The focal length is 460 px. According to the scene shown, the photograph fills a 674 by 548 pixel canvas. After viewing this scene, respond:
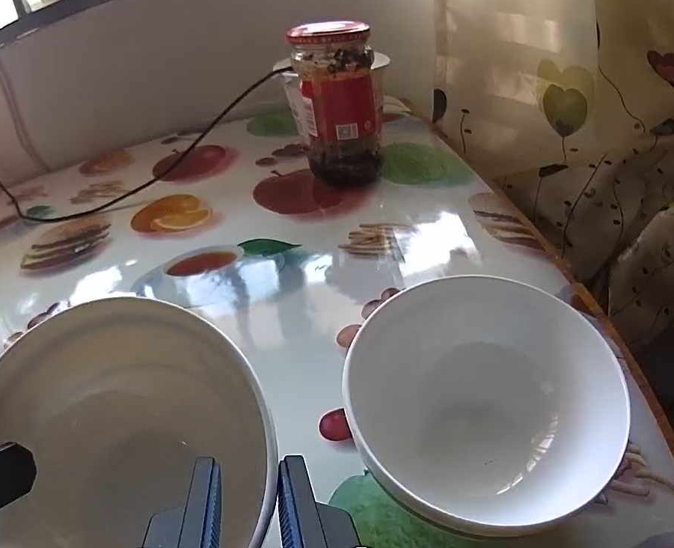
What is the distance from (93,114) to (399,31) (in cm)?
40.3

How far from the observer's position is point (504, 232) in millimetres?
322

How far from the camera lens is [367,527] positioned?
0.561 feet

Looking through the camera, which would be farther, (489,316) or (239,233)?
(239,233)

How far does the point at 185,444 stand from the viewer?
14.4cm

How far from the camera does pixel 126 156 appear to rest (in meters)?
0.52

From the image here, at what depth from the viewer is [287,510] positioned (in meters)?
0.09

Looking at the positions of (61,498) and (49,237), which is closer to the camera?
(61,498)

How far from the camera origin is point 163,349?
147 mm

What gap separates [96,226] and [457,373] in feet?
1.15

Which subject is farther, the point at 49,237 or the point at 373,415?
the point at 49,237

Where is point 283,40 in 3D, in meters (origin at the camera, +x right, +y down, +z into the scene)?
(-0.052, -0.289, 0.514)

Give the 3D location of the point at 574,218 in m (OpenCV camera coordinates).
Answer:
(0.247, -0.065, 0.432)

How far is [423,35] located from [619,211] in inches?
12.47

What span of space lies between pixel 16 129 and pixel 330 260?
19.19 inches

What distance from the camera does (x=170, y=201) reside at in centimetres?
40.7

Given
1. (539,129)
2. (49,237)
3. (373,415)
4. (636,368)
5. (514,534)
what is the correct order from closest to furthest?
(514,534)
(373,415)
(636,368)
(49,237)
(539,129)

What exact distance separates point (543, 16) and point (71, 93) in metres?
0.54

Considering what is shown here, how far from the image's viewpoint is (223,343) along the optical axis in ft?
0.42

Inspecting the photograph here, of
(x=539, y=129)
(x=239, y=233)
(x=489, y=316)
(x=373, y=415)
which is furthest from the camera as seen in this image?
(x=539, y=129)

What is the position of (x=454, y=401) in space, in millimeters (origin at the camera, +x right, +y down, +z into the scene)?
(53, 53, 191)

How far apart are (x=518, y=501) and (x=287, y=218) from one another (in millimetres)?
267

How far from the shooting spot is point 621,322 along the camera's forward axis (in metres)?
0.42
